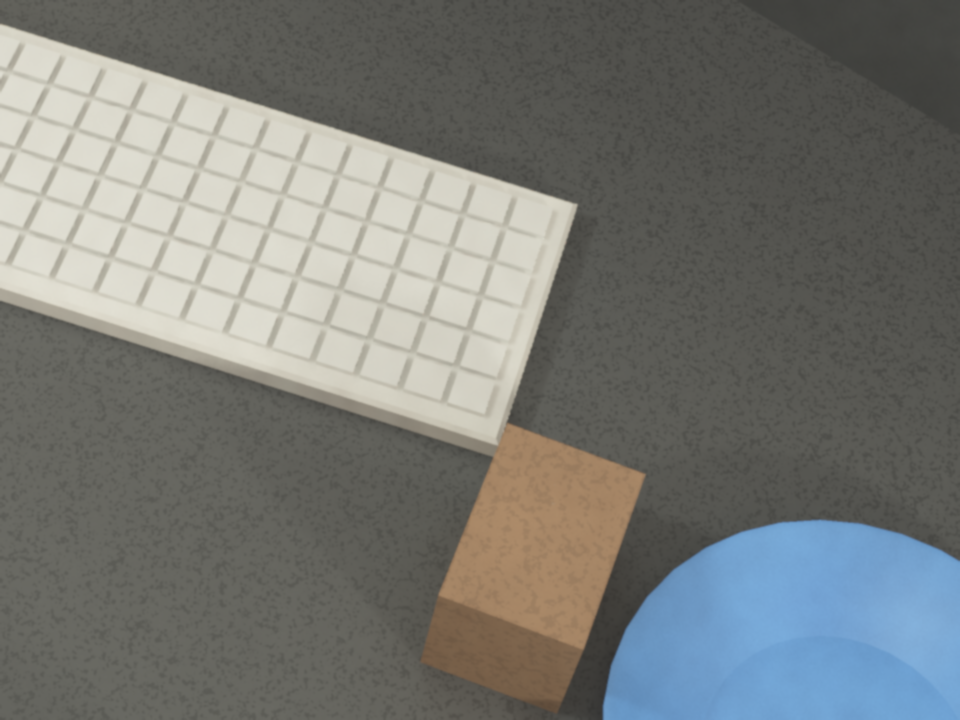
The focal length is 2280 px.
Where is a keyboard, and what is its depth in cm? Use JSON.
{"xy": [269, 243], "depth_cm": 96.9}
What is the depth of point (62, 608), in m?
0.888
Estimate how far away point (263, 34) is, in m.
1.049
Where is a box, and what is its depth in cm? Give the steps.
Position in the image: (531, 568)
Edges: (486, 686), (576, 448)
Size in pixels = sqrt((576 - 486)**2 + (686 - 448)**2) = 254 px
Actual size ~ 9.9 cm
Depth = focal length * actual size / size in pixels = 2280 * 9.9 / 254 = 88.9 cm
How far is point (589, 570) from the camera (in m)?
0.857
